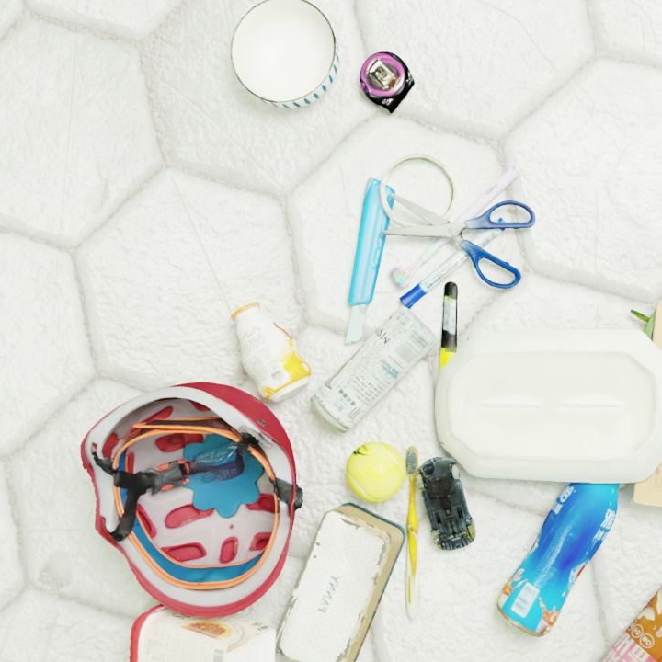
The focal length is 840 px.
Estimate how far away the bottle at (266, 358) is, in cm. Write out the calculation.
Endpoints: (240, 307), (294, 394)
Actual size ~ 11.2 cm
Size in pixels = sqrt((294 - 240)**2 + (394 - 307)**2) = 102 px
Distance = focal length * actual size / size in pixels = 840 * 11.2 / 102 = 92.2 cm
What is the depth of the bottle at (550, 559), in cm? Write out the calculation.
Endpoints: (600, 484), (515, 627)
Actual size ~ 17.7 cm
Size in pixels = sqrt((600 - 515)**2 + (627 - 484)**2) = 166 px
Distance = focal length * actual size / size in pixels = 840 * 17.7 / 166 = 89.6 cm
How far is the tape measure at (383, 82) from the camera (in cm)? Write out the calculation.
Endpoints: (363, 62), (406, 95)
Actual size ~ 6.1 cm
Size in pixels = sqrt((406 - 363)**2 + (95 - 62)**2) = 54 px
Distance = focal length * actual size / size in pixels = 840 * 6.1 / 54 = 94.9 cm
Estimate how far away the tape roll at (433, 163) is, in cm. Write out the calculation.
Endpoints: (380, 190), (454, 190)
Actual size ~ 8.3 cm
Size in pixels = 454 - 380 = 74 px
Distance = focal length * actual size / size in pixels = 840 * 8.3 / 74 = 94.2 cm
